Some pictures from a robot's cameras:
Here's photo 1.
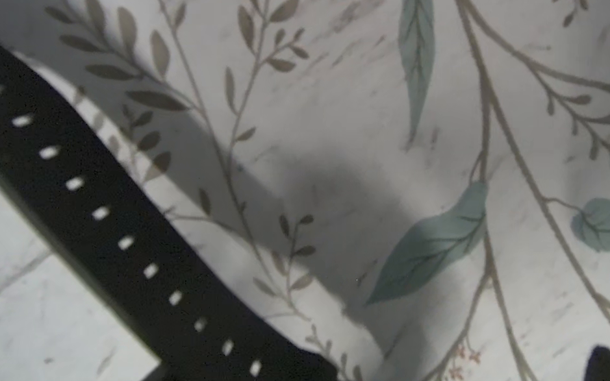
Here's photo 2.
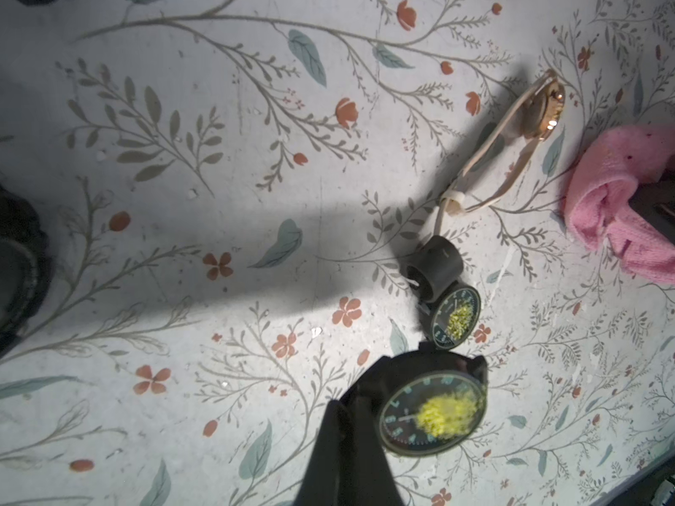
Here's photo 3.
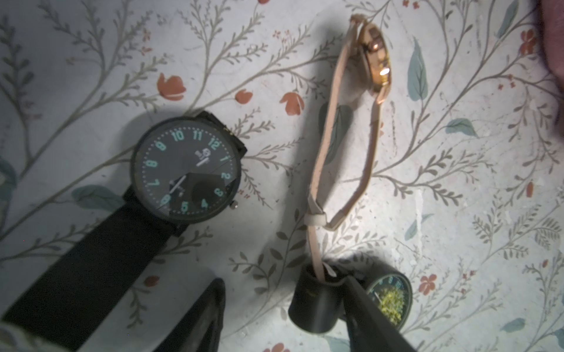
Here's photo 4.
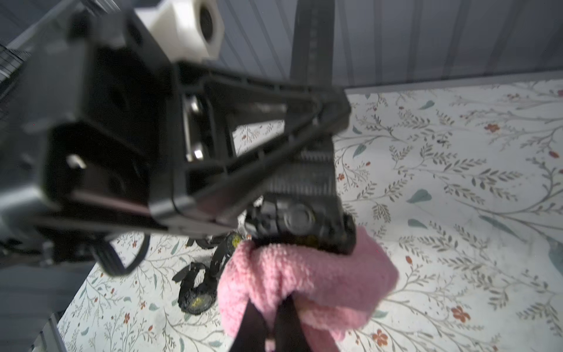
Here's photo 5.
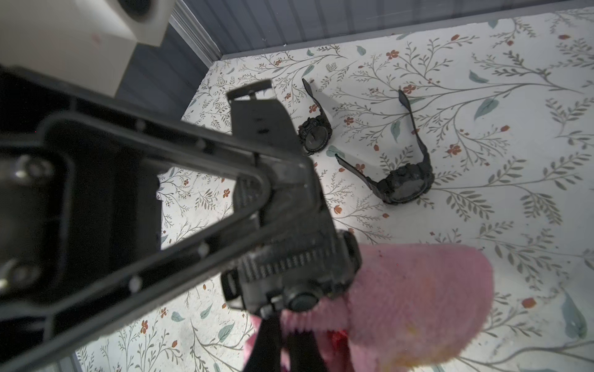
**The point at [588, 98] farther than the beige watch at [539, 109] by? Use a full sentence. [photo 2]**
The additional distance from the camera to the point at [588, 98], beyond the beige watch at [539, 109], is 4 centimeters.

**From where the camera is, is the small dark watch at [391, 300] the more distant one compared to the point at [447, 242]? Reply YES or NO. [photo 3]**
NO

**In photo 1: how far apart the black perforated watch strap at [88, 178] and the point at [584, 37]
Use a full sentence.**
Measured point to point, the black perforated watch strap at [88, 178] and the point at [584, 37] are 11 centimeters apart.

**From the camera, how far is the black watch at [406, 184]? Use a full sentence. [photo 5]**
The black watch at [406, 184] has a depth from the camera of 22 centimeters.

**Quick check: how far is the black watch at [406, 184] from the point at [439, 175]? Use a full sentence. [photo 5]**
The 3D distance between the black watch at [406, 184] and the point at [439, 175] comes to 6 centimeters.

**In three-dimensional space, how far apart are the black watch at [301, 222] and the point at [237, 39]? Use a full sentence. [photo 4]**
From the black watch at [301, 222] to the point at [237, 39] it is 55 centimeters.

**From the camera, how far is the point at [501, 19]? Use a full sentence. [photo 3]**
The point at [501, 19] is at a depth of 12 centimeters.

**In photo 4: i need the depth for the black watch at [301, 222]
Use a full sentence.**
The depth at the black watch at [301, 222] is 9 centimeters.

